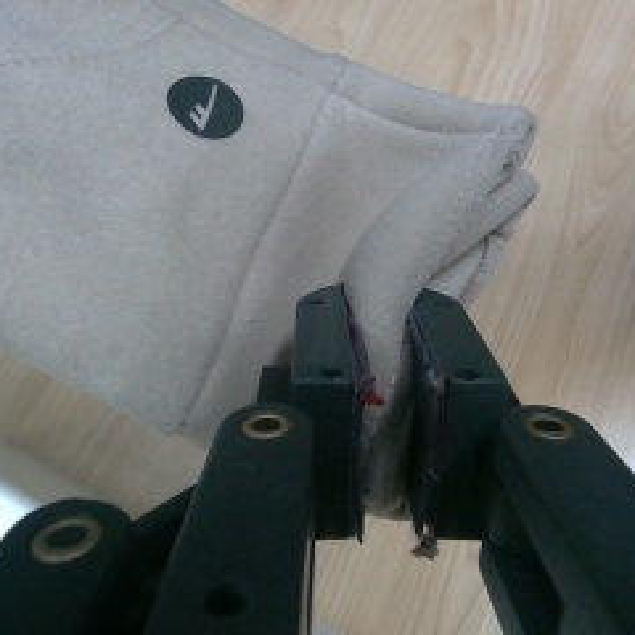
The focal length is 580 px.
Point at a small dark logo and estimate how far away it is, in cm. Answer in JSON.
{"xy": [210, 120], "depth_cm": 15.9}
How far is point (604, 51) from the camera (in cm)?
39.9
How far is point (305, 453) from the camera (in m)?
0.067
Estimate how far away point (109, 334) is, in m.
0.122
